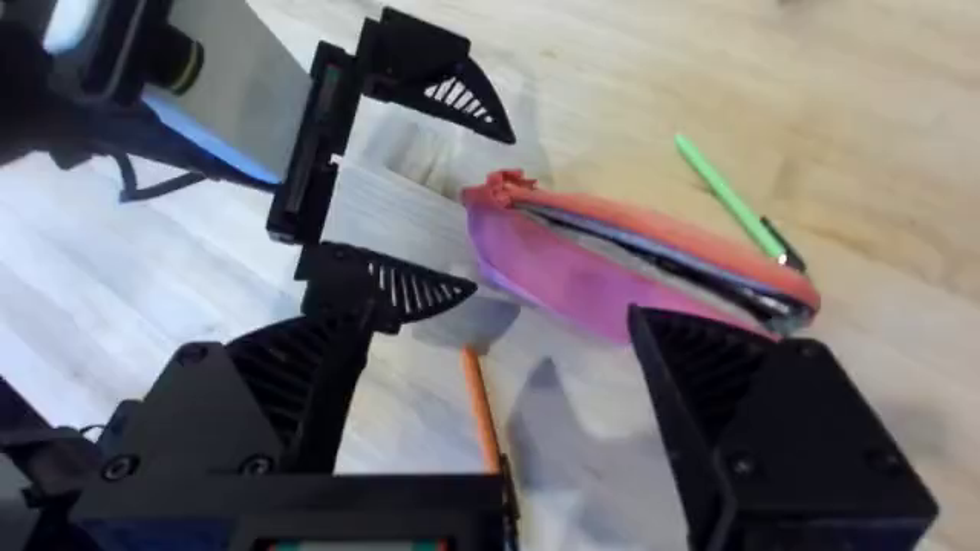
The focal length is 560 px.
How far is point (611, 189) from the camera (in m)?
0.423
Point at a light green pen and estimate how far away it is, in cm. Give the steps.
Position in the image: (746, 216)
Endpoints: (676, 137), (786, 262)
Apparent size = √((786 − 676)² + (262 − 137)²) = 167 px
True size ≈ 11.7 cm
Depth = focal length × true size ÷ apparent size = 560 × 11.7 ÷ 167 = 39.2 cm
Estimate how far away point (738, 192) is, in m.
0.397
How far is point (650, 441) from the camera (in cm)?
37.9
